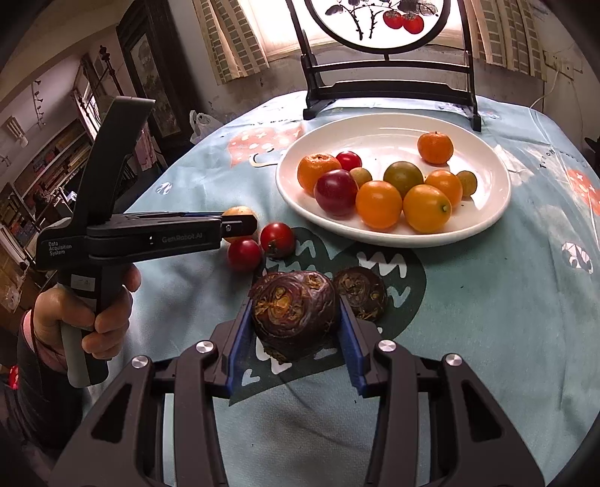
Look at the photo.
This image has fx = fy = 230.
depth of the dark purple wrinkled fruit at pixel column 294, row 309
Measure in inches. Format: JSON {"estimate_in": 4.0}
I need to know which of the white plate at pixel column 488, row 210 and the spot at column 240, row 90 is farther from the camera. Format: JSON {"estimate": "spot at column 240, row 90"}
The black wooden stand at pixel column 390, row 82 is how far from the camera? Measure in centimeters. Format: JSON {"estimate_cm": 35.6}
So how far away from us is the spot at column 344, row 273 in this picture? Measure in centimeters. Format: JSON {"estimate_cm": 15.2}
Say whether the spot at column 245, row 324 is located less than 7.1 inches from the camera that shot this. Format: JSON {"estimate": true}
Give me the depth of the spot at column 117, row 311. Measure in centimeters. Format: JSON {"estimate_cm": 11.9}
